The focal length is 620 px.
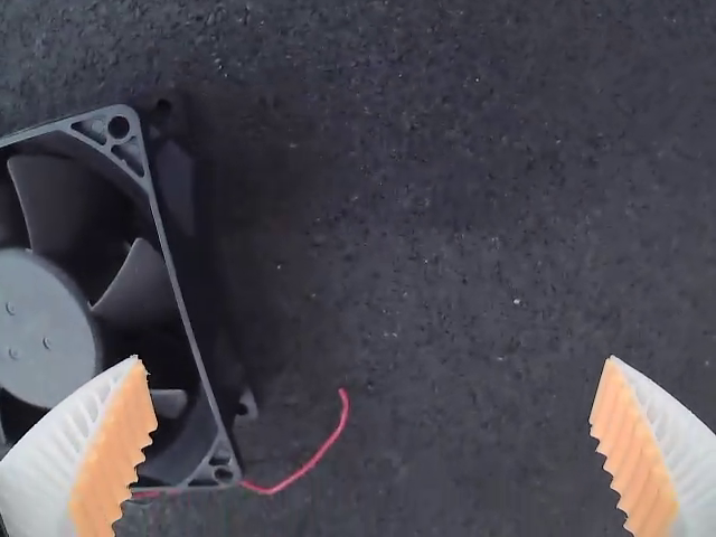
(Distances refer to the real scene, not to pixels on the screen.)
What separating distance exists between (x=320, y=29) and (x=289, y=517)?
14.4 cm

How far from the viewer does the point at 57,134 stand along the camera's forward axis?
0.347 feet

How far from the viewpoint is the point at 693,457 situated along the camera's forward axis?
0.09 meters

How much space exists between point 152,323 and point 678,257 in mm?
137

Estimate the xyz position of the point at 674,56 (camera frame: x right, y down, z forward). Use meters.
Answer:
(0.079, -0.058, 0.129)

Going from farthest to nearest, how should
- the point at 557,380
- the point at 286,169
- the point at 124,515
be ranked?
the point at 124,515 > the point at 557,380 > the point at 286,169

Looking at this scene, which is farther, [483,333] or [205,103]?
[483,333]

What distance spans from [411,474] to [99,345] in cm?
9.9

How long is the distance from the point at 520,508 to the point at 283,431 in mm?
82

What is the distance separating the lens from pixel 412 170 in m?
0.14

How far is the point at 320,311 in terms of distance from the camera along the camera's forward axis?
0.15m

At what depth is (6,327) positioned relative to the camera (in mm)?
125

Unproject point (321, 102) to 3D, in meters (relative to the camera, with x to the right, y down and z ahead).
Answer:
(-0.010, -0.041, 0.135)

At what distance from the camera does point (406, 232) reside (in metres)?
0.15

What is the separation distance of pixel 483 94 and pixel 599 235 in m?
0.05

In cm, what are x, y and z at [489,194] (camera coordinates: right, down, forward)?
(2.9, -2.1, 14.4)

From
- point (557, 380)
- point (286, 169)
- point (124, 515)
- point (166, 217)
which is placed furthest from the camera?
point (124, 515)

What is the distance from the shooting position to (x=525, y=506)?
0.18 metres

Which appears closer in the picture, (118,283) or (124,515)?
(118,283)

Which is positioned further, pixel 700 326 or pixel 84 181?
pixel 700 326

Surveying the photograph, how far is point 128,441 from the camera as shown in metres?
0.11

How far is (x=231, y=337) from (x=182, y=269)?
0.04 metres

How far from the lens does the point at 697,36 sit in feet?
0.41
